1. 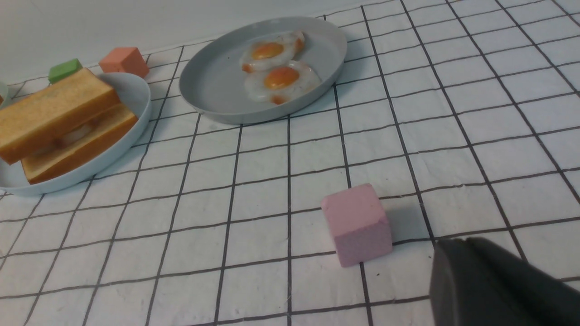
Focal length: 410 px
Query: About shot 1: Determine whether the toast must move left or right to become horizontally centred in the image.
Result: right
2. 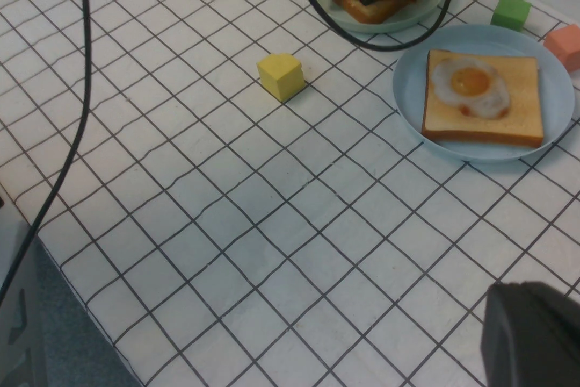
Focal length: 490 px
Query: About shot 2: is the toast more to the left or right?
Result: right
